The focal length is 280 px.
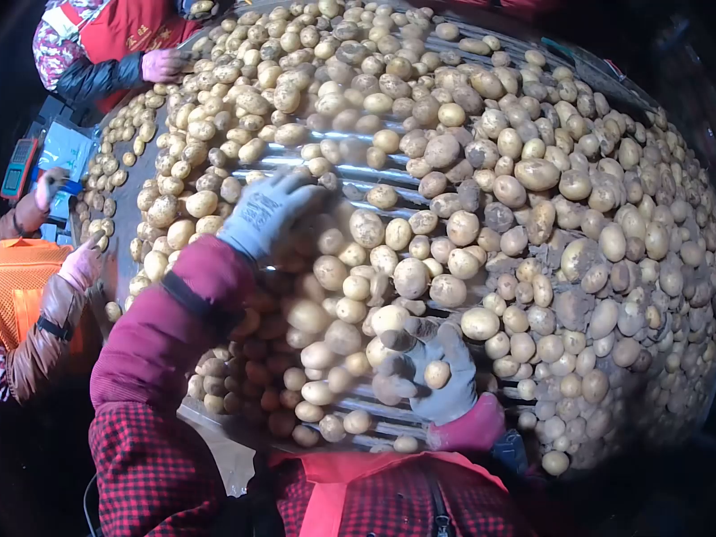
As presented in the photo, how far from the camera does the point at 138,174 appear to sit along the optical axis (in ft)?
1.58

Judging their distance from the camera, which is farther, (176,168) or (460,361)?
(176,168)

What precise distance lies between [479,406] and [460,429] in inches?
1.44

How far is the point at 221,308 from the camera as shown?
27.2 centimetres

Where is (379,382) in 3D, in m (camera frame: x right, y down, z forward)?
(0.030, 0.156, 0.355)

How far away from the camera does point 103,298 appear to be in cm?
45.3

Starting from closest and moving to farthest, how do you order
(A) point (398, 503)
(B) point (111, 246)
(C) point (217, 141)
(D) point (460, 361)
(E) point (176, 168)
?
1. (A) point (398, 503)
2. (D) point (460, 361)
3. (E) point (176, 168)
4. (C) point (217, 141)
5. (B) point (111, 246)

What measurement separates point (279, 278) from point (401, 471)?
288mm

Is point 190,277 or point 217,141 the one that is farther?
point 217,141

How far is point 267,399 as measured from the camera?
14.81 inches

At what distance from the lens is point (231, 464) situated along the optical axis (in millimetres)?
506

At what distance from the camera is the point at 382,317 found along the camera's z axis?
340 millimetres

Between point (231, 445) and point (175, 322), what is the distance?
22.67 inches

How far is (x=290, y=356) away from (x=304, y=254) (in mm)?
155

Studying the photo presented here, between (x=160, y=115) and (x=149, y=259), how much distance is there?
452 mm

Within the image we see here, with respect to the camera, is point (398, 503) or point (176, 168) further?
point (176, 168)

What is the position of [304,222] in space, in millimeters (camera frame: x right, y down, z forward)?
(-71, -61, 361)

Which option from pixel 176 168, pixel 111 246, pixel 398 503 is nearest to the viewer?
pixel 398 503

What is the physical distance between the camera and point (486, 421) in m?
0.26

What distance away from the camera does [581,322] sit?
27.0 centimetres

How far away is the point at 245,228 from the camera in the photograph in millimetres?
292

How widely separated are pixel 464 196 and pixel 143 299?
0.41 m

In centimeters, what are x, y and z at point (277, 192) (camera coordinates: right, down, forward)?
(-9.6, -9.1, 31.1)
